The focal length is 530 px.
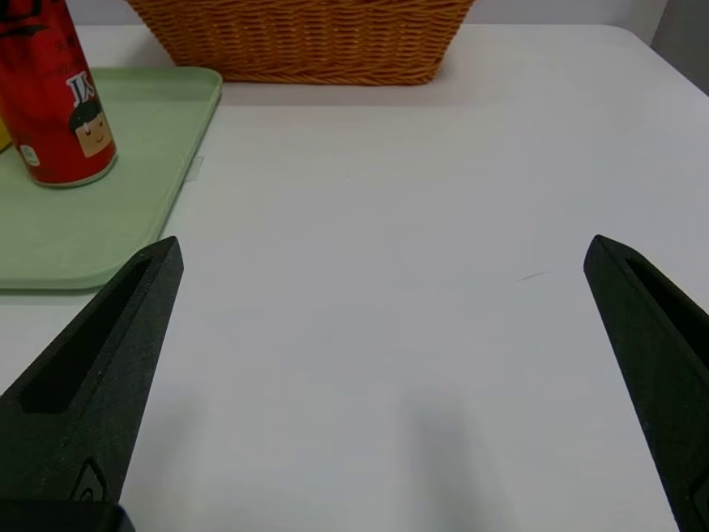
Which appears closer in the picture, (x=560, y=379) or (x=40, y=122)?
(x=560, y=379)

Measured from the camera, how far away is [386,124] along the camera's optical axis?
0.393 meters

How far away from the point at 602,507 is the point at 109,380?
6.95 inches

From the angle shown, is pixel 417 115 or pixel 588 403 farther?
pixel 417 115

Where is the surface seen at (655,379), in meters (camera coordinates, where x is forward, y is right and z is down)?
(0.091, 0.051, 0.019)

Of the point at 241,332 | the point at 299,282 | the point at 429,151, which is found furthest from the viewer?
the point at 429,151

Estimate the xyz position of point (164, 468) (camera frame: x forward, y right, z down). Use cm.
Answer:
(19.0, -7.0, 7.5)

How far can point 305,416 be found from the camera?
0.208 metres

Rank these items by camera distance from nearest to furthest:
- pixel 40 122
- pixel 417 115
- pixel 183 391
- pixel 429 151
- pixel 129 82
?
pixel 183 391 → pixel 40 122 → pixel 429 151 → pixel 417 115 → pixel 129 82

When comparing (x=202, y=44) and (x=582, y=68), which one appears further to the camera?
(x=582, y=68)

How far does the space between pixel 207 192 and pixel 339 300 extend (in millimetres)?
123

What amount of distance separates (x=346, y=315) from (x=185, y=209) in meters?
0.127

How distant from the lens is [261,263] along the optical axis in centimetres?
27.5

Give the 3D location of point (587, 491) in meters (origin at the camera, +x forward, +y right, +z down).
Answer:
(0.189, 0.083, 0.081)

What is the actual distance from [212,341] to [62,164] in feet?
0.537

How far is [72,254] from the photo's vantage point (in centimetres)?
27.5

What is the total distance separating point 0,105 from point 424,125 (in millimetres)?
272

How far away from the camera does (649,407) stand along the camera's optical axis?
0.093 metres

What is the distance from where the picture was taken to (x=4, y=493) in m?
0.059

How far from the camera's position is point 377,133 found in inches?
15.04

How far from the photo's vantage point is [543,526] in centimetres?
17.9

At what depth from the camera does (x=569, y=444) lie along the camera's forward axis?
0.203 metres

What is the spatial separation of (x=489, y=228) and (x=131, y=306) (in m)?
0.242
